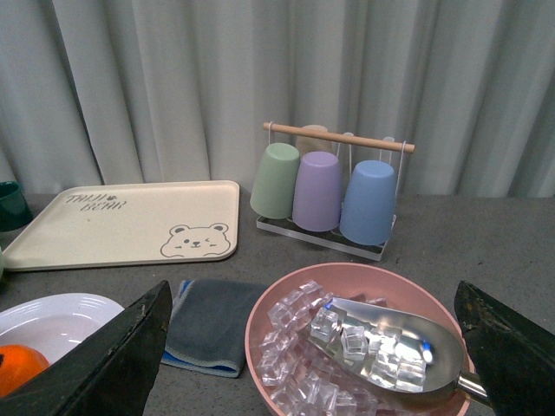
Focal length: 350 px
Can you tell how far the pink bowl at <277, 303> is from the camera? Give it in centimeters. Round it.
37 cm from the camera.
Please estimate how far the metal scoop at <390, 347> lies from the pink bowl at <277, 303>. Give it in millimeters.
120 mm or so.
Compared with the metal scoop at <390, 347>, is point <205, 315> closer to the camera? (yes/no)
no
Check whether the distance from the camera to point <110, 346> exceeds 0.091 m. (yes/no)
no
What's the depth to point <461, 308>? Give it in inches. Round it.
Maybe 4 in.
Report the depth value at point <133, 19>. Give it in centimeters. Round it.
I'd estimate 59 cm.
